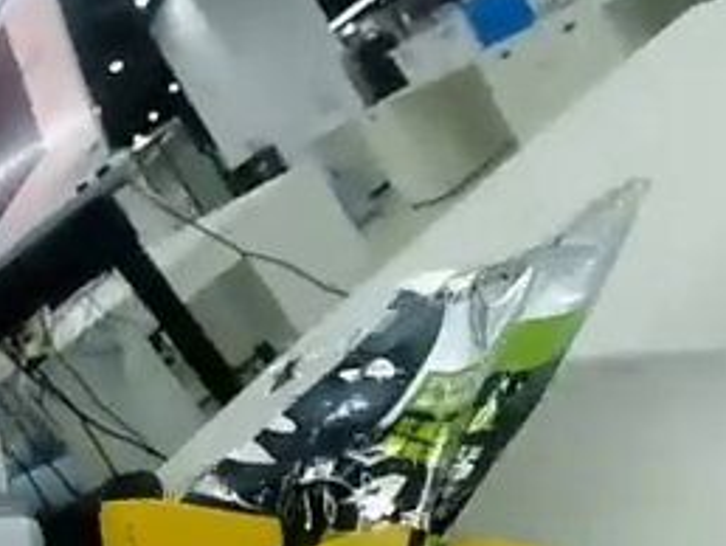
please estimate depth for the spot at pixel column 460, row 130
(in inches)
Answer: Approximately 139.7 in
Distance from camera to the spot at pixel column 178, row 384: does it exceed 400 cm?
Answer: No
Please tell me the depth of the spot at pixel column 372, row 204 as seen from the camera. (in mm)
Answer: Approximately 4301 mm
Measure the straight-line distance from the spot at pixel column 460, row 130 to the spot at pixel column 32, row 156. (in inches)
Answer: Approximately 127.9 in
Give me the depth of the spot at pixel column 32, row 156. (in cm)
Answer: Approximately 52.6 cm
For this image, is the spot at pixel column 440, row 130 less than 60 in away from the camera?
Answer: No
